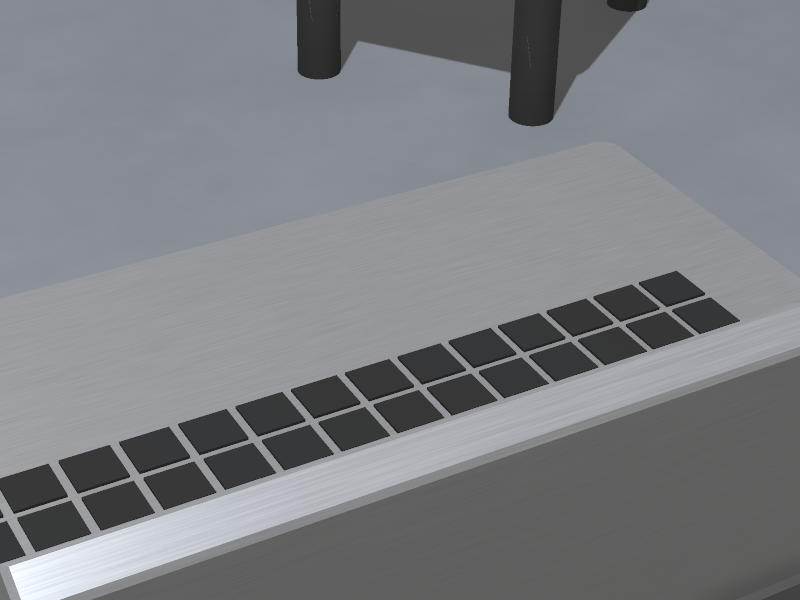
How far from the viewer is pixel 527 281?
0.600 metres

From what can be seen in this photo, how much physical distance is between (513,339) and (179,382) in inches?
4.29

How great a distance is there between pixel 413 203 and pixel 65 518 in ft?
0.677

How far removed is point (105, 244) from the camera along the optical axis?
639 mm

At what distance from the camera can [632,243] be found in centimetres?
62.3

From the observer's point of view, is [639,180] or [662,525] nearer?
[662,525]

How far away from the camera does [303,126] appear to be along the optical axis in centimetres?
71.9

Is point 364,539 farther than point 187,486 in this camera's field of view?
No

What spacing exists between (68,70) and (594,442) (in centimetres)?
54.8

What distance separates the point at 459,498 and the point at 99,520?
26.2cm

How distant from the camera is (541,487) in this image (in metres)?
0.263

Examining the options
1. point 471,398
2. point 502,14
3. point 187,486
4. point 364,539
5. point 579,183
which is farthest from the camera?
point 502,14

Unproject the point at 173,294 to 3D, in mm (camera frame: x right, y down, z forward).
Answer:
(-77, -2, 590)

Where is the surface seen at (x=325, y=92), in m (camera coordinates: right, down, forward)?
(-0.032, -0.089, 0.745)

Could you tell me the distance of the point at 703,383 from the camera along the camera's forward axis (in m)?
0.252

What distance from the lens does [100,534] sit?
0.713 ft

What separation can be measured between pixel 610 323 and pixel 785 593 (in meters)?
0.122

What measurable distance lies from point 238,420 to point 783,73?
350 millimetres

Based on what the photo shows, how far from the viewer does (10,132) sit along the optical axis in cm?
71.0

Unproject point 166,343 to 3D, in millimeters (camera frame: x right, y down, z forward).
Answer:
(-76, 14, 565)

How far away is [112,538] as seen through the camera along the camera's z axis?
8.55 inches

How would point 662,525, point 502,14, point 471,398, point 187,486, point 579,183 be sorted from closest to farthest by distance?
point 662,525, point 187,486, point 471,398, point 579,183, point 502,14
